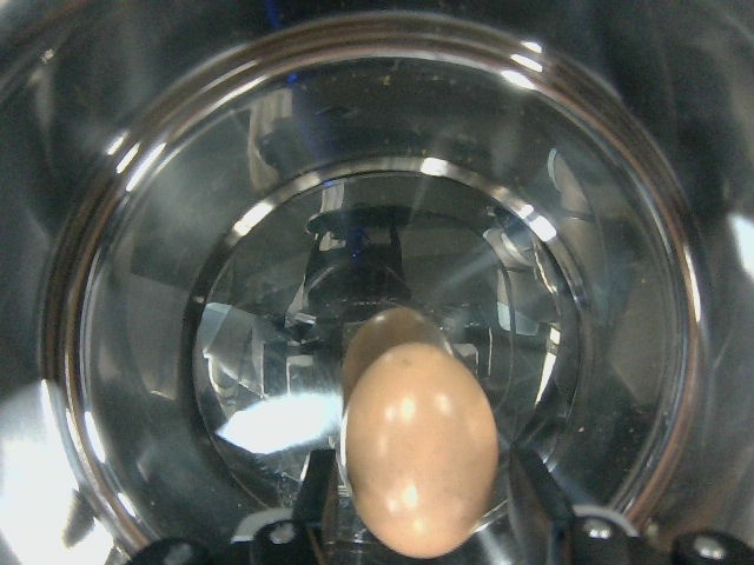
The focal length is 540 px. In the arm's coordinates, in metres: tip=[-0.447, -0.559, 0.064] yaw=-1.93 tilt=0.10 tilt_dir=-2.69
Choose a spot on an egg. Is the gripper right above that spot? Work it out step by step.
Egg: at (420, 432)
Going straight down, the gripper lands at: (422, 479)
Gap right in the picture ≈ -0.004 m
Gap up in the picture ≈ 0.025 m
Picture right, in the arm's axes = (cos(yaw), sin(yaw)) = (cos(-1.93), sin(-1.93)) = (-0.352, -0.936)
Picture up, in the arm's axes = (-sin(yaw), cos(yaw)) = (0.936, -0.352)
Move = gap right × picture right + gap up × picture up = -0.004 × (-0.352, -0.936) + 0.025 × (0.936, -0.352) = (0.025, -0.005) m
Goal = tip + move = (-0.447, -0.559) + (0.025, -0.005) = (-0.422, -0.564) m
Length of the move = √(0.025² + (-0.005)²) = 0.025 m
Lined up (within 0.02 m)? 0.025 ≥ 0.02, so no
